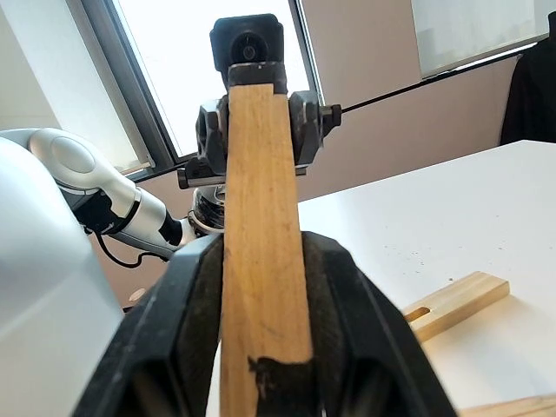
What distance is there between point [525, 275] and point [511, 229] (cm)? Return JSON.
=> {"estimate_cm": 11}
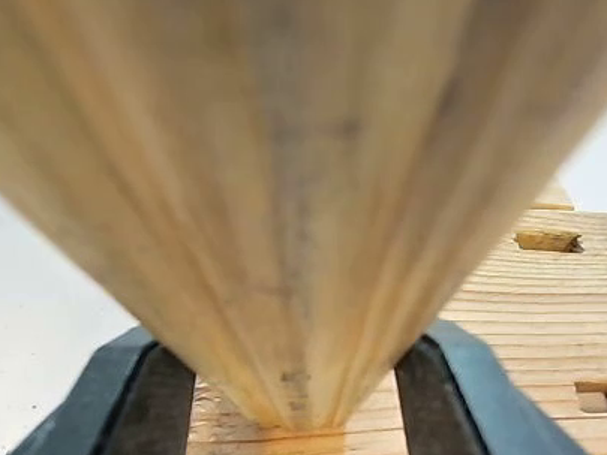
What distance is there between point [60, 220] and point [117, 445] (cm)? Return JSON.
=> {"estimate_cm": 3}
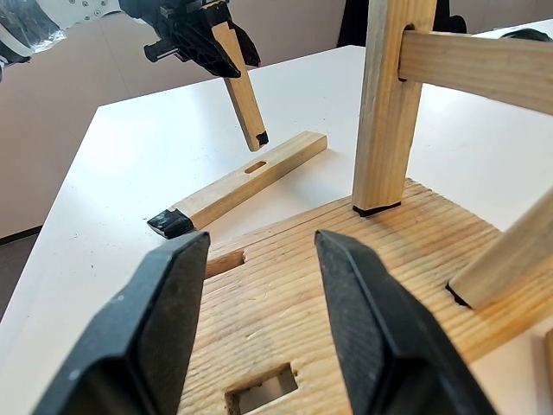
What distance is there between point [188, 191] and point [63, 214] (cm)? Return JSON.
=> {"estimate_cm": 16}
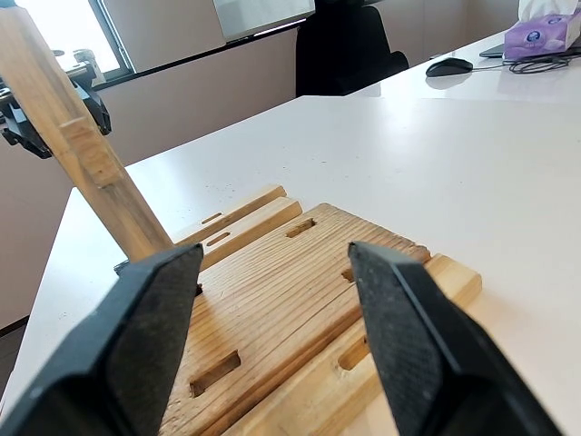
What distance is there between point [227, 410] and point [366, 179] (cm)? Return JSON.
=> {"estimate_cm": 32}
